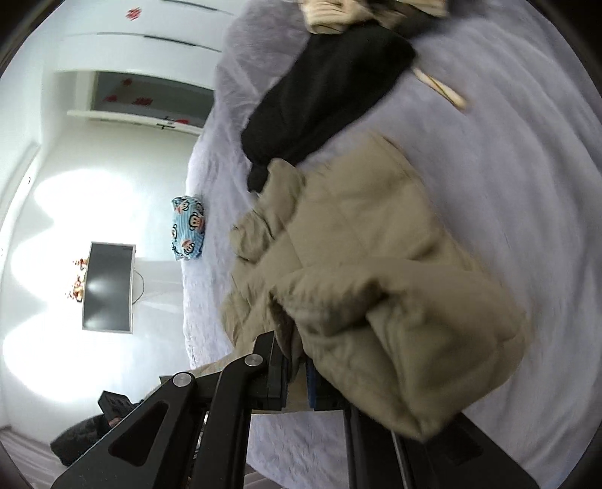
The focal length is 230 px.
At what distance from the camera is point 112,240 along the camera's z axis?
137.7 cm

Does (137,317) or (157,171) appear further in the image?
(157,171)

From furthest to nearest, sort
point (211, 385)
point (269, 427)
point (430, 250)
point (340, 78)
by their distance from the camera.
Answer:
1. point (269, 427)
2. point (340, 78)
3. point (430, 250)
4. point (211, 385)

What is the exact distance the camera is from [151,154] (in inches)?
71.89

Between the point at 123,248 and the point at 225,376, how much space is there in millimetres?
1870

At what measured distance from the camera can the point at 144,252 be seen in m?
1.546

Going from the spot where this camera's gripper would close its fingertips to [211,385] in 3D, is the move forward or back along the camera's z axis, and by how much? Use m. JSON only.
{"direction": "back", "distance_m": 0.061}

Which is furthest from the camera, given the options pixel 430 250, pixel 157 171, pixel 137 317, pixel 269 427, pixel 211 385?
pixel 157 171

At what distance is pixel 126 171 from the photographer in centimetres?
159.0

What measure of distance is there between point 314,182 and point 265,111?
258mm

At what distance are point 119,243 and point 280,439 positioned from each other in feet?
5.827

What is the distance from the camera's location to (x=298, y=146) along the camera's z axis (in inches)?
15.44

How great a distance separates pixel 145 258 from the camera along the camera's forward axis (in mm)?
1541

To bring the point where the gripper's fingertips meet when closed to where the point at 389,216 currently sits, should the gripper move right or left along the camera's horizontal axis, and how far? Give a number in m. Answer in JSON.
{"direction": "right", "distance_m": 0.097}

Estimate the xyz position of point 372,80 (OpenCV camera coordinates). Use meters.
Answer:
(0.116, -0.267, 0.260)

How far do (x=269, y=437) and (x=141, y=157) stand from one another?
2407 mm

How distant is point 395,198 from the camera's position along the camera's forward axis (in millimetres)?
226

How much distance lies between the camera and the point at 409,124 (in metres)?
0.236

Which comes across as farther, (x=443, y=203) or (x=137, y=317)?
(x=137, y=317)

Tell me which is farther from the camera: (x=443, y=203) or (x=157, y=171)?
(x=157, y=171)

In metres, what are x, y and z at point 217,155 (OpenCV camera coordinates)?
(-0.297, -0.383, 0.781)

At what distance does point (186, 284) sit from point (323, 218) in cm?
96.9

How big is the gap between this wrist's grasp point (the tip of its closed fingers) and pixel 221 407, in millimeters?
80

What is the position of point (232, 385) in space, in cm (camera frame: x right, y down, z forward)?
(-2.0, 4.1, 6.4)

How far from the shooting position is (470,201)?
0.186 meters

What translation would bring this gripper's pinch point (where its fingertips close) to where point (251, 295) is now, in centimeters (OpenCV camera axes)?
(-8.8, 3.9, 31.1)

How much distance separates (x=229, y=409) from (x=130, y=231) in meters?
1.974
